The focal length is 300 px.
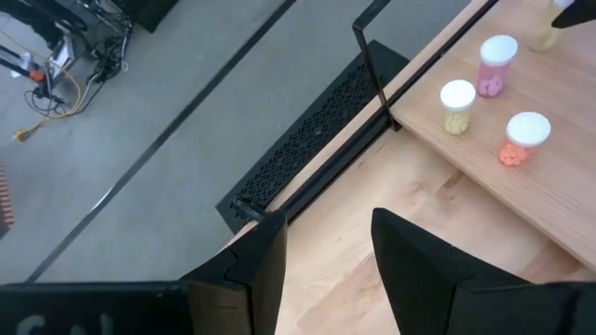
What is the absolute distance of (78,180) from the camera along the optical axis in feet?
6.982

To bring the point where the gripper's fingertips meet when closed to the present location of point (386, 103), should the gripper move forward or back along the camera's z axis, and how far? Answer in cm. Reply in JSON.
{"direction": "forward", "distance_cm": 21.0}

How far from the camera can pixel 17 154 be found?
2.624m

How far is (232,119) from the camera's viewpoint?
66.25 inches

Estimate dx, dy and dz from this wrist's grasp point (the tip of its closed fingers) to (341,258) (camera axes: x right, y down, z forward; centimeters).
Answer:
(3.7, 8.3, 24.2)

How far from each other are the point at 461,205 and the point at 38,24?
138.37 inches

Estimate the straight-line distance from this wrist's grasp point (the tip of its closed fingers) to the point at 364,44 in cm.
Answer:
17.9

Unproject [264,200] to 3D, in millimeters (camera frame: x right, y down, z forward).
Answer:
(-90, 73, 734)

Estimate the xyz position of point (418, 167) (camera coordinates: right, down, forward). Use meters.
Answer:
(0.136, -0.003, 0.348)

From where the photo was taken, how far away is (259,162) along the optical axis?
77.7cm

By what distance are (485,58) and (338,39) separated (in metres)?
1.424

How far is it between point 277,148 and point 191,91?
4.504 feet

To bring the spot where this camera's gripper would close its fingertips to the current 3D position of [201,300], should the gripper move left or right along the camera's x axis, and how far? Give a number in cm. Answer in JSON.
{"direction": "left", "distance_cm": 2.3}

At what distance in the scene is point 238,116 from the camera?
65.65 inches

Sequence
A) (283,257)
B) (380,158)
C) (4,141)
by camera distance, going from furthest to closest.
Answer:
(4,141), (380,158), (283,257)

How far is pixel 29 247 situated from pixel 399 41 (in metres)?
2.741

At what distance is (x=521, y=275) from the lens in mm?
279

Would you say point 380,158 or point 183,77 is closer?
point 380,158

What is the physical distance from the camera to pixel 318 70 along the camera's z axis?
1541 millimetres

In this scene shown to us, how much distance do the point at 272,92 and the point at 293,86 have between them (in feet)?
0.418

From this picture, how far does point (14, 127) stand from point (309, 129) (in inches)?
133.92

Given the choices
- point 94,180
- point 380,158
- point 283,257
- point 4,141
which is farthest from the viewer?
point 4,141

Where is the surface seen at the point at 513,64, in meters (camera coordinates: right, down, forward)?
(0.211, -0.105, 0.297)

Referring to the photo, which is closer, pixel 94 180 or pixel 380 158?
pixel 380 158

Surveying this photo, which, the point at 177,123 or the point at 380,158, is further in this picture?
the point at 177,123

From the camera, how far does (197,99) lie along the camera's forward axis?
6.083ft

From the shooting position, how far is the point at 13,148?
2.682 meters
